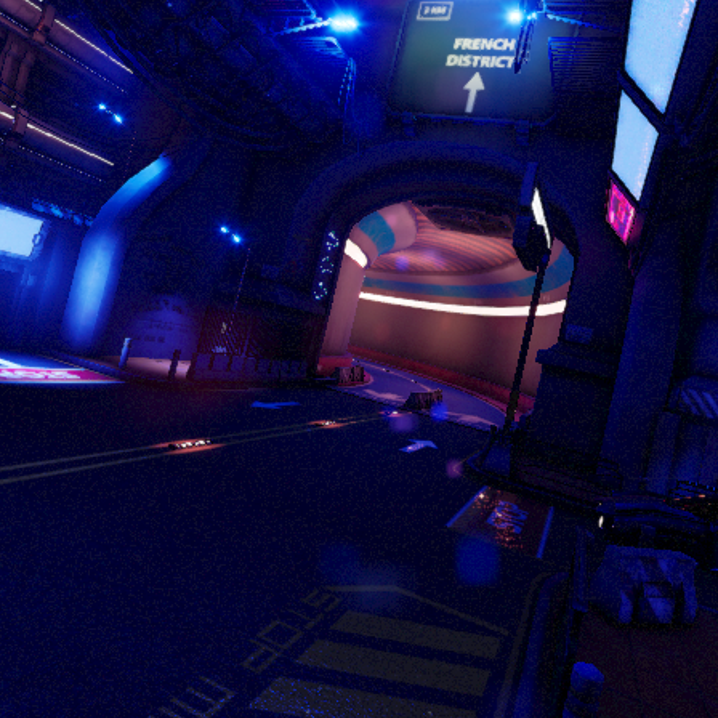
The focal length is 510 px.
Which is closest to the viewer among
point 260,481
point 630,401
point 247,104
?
point 260,481

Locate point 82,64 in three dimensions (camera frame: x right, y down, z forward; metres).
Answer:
(-12.71, -13.79, 24.75)

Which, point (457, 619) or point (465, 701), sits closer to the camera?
point (465, 701)

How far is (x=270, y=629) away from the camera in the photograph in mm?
5795

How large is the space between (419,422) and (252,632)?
56.6 feet

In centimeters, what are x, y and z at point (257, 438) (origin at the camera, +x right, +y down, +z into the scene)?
(-254, 201, 1388)

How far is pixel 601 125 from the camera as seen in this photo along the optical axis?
18.8m

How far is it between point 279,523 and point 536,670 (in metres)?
4.49

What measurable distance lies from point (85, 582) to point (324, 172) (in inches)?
836

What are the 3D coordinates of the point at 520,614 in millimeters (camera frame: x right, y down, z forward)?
(2244, 3488, 7058)

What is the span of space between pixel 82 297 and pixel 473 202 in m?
18.1

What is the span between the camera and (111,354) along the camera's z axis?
21.4 metres

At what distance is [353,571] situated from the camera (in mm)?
7447

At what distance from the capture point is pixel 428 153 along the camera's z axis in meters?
23.1

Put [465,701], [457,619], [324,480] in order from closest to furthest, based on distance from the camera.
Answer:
[465,701]
[457,619]
[324,480]

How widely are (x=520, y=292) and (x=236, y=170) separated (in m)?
26.7

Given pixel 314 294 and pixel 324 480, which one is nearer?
pixel 324 480

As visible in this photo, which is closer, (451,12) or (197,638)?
(197,638)

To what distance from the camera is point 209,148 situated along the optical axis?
22501 mm

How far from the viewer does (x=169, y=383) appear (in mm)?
18284

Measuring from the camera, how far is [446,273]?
53113 mm

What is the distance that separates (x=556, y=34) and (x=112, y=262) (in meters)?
19.4

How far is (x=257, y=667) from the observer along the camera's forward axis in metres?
5.17
